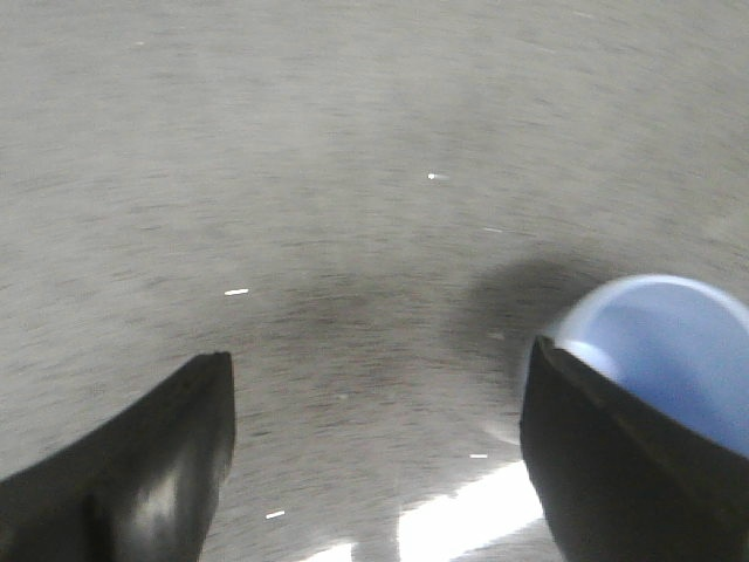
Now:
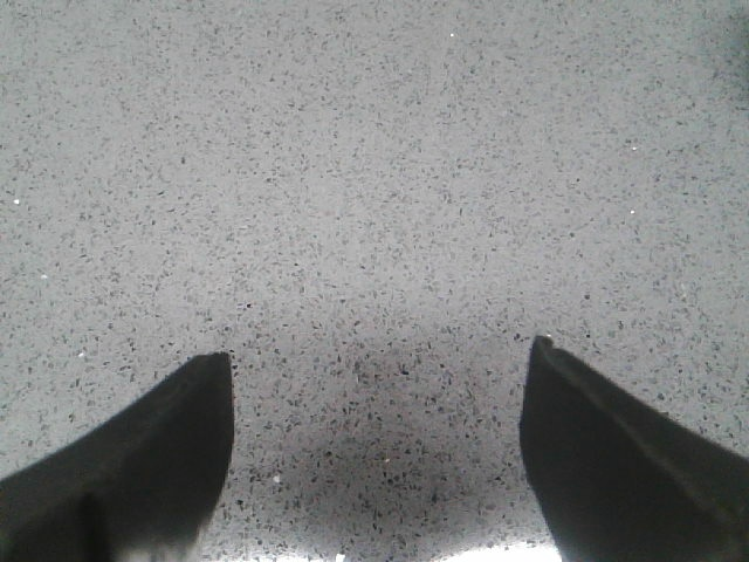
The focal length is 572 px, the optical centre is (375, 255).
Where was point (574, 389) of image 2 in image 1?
on the gripper
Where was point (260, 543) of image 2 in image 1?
out of view
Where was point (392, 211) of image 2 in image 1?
out of view
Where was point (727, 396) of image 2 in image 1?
out of view
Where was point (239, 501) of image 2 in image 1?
out of view
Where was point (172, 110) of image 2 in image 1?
out of view
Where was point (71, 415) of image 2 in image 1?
out of view
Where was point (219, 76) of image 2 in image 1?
out of view
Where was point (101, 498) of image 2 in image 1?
on the gripper
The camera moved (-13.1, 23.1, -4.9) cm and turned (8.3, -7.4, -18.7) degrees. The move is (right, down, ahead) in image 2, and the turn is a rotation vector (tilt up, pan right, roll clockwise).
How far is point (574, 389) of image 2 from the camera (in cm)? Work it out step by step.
Match in image 1: it moves with the camera, so can't triangulate
Estimated depth ≈ 9.4 cm
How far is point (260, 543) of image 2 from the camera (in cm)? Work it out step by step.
Match in image 1: out of view, so can't triangulate
Estimated depth ≈ 24.5 cm
